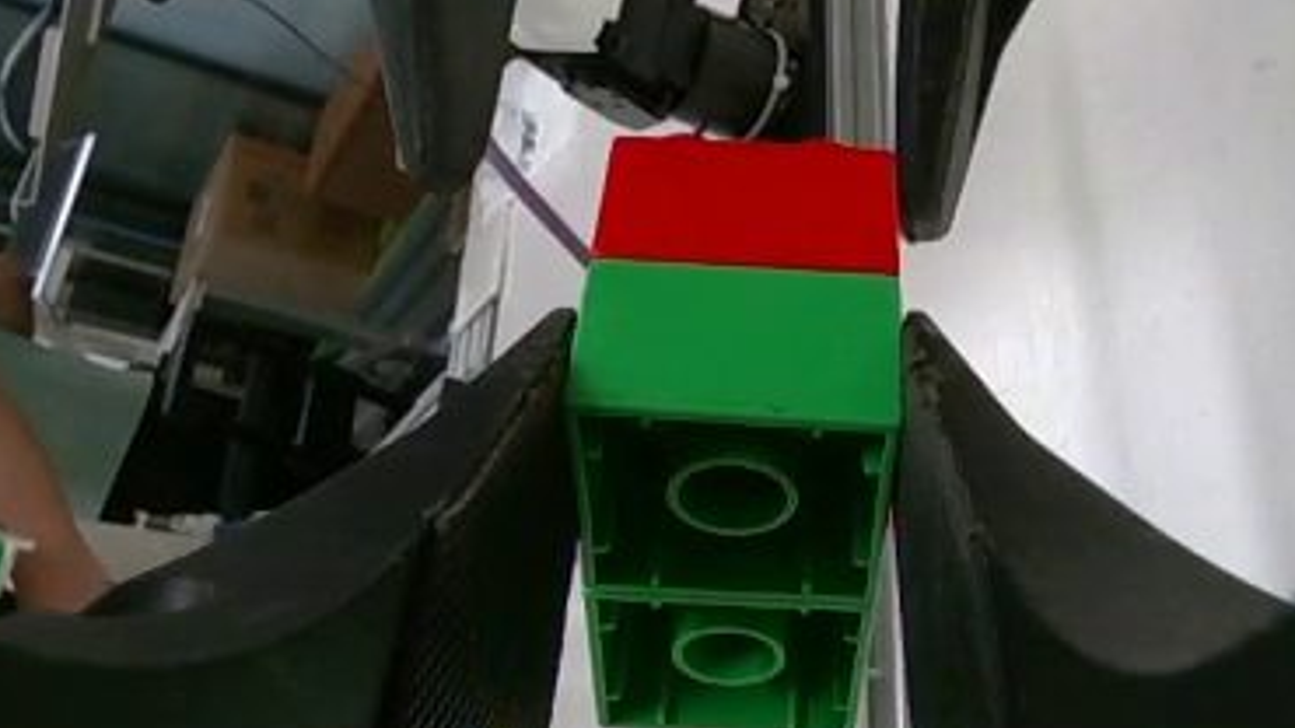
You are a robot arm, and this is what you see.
Please, the length of the lego at (x=687, y=201) (centimeters)? Roughly is fine. Leave out the unit.
3
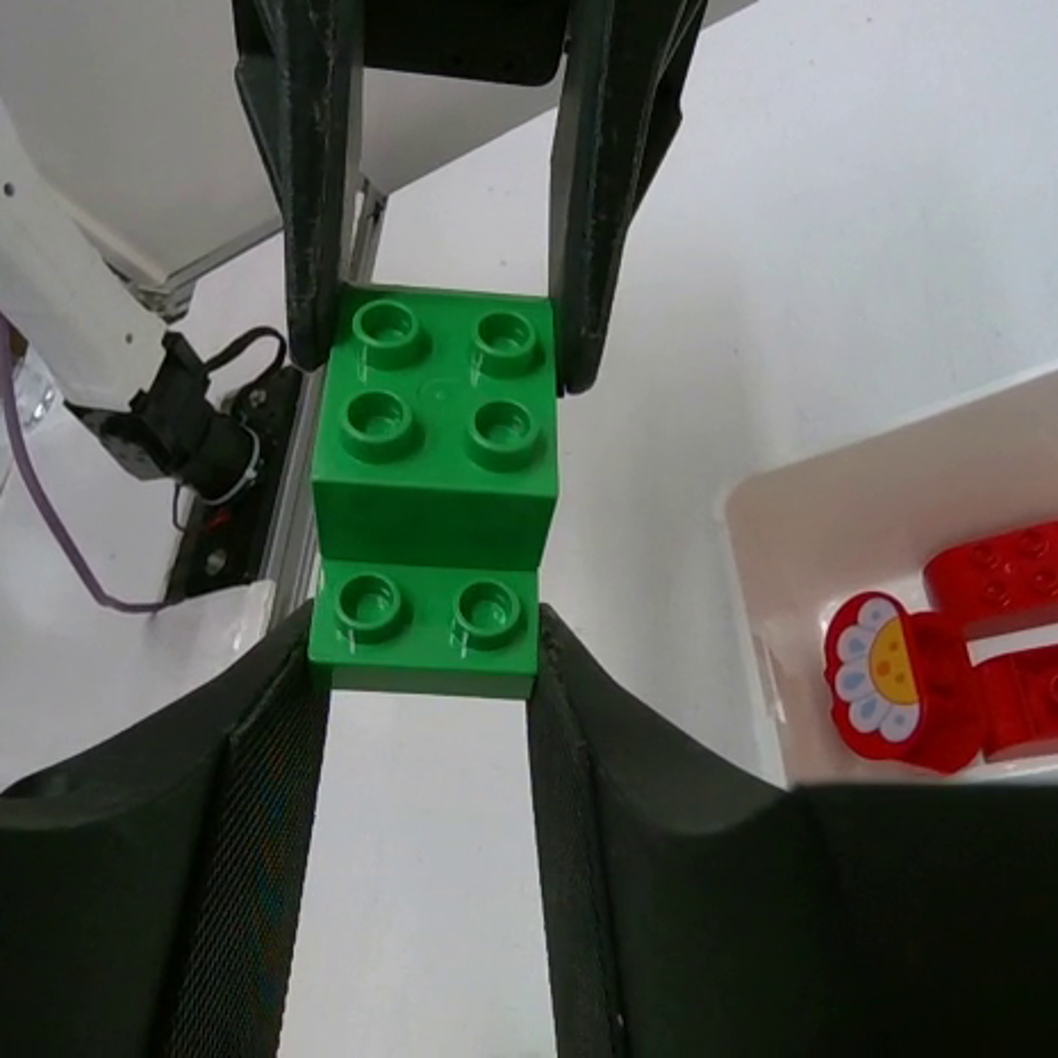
Please, the length of the small green brick at (x=392, y=626) (centimeters)? Roughly is fine. Leave out the unit.
3
